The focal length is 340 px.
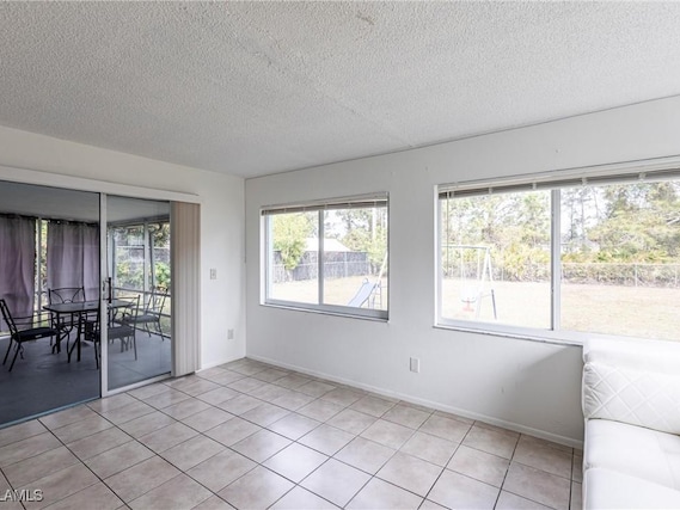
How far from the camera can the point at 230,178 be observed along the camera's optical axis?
4388 mm

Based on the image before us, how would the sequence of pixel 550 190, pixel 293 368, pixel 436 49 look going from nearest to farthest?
pixel 436 49 < pixel 550 190 < pixel 293 368

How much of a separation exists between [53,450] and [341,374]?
2392 millimetres

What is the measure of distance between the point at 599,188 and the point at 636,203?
0.24 m

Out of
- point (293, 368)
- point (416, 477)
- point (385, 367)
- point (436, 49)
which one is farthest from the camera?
point (293, 368)

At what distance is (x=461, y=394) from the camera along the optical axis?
114 inches

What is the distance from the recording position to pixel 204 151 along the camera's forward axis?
3323 mm

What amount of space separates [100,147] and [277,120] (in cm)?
190

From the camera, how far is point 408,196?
126 inches

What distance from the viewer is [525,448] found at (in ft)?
7.91

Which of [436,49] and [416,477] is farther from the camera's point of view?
[416,477]

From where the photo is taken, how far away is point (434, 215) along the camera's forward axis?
10.0ft

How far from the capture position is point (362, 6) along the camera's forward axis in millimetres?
1367

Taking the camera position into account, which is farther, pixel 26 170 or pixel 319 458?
pixel 26 170

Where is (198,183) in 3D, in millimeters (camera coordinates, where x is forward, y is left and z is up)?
(4047, 1680, 855)

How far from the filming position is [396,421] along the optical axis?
2.84 metres

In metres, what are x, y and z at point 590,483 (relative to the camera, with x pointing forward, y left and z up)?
(1.42, -1.06, -0.97)

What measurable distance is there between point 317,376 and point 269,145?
253cm

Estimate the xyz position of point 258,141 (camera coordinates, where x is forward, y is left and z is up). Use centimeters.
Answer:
(304, 73, 102)

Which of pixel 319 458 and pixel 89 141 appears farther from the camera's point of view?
pixel 89 141

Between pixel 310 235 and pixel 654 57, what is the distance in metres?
3.15

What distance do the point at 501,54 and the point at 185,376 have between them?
4.12 m

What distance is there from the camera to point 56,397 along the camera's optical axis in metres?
3.10
